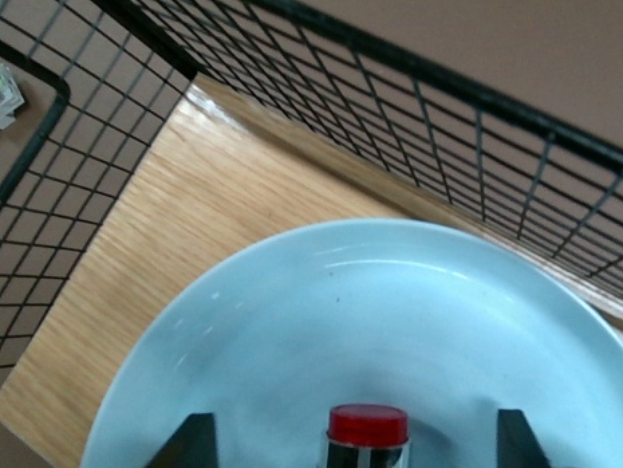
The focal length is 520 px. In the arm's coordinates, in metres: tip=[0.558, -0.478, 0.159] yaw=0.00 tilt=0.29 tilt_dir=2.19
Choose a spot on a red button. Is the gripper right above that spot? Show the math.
Red button: pixel (365, 425)
Spot straight below the gripper: (358, 426)
Offset right in the image: about 0.007 m
Offset up in the image: about 0.005 m
Image right, in the arm's axes = (cos(yaw), sin(yaw)) = (cos(0.00), sin(0.00)) = (1.000, 0.000)
Image up, in the arm's axes = (-sin(yaw), cos(yaw)) = (0.000, 1.000)
Move = offset right * image right + offset up * image up = 0.007 * (1.000, 0.000) + 0.005 * (0.000, 1.000) = (0.007, 0.005) m
Goal = tip + move = (0.558, -0.478) + (0.007, 0.005) = (0.565, -0.473) m
Distance to move = sqrt(0.007^2 + 0.005^2) = 0.009 m
Lined up (within 0.02 m)? 0.009 < 0.02, so yes
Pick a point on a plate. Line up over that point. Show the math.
Plate: pixel (416, 317)
Spot straight below the gripper: (358, 426)
Offset right in the image: about 0.019 m
Offset up in the image: about 0.034 m
Image right, in the arm's axes = (cos(yaw), sin(yaw)) = (cos(0.00), sin(0.00)) = (1.000, 0.000)
Image up, in the arm's axes = (-sin(yaw), cos(yaw)) = (0.000, 1.000)
Move = offset right * image right + offset up * image up = 0.019 * (1.000, 0.000) + 0.034 * (0.000, 1.000) = (0.019, 0.034) m
Goal = tip + move = (0.558, -0.478) + (0.019, 0.034) = (0.577, -0.444) m
Distance to move = sqrt(0.019^2 + 0.034^2) = 0.039 m
Lined up already (within 0.02 m)? 0.039 >= 0.02, so no
